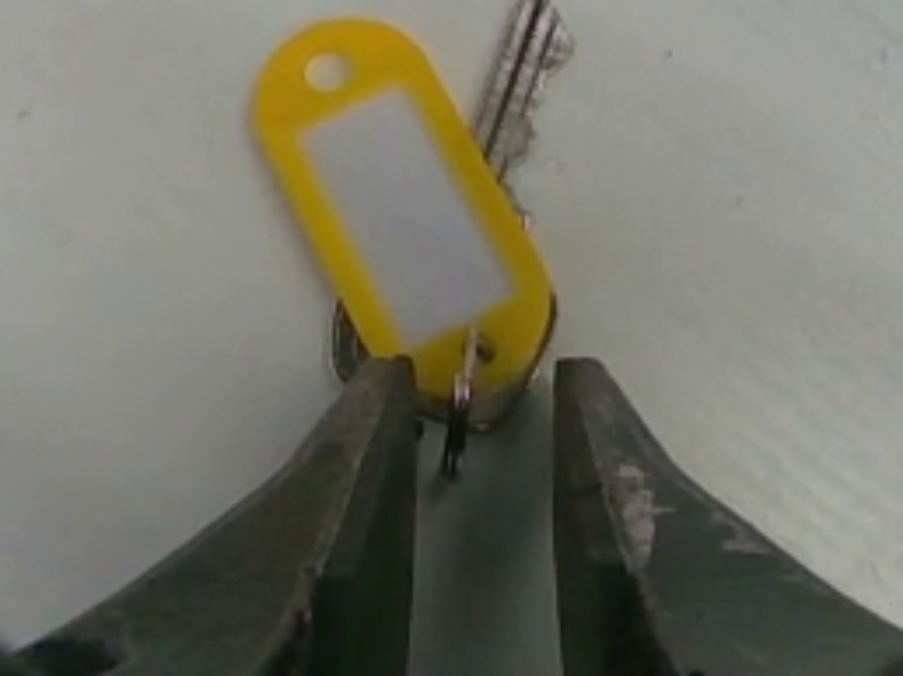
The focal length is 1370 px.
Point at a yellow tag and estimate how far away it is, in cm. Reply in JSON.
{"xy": [407, 222], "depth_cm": 15.8}
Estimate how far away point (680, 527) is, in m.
0.096
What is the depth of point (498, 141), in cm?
16.2
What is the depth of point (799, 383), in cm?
15.4
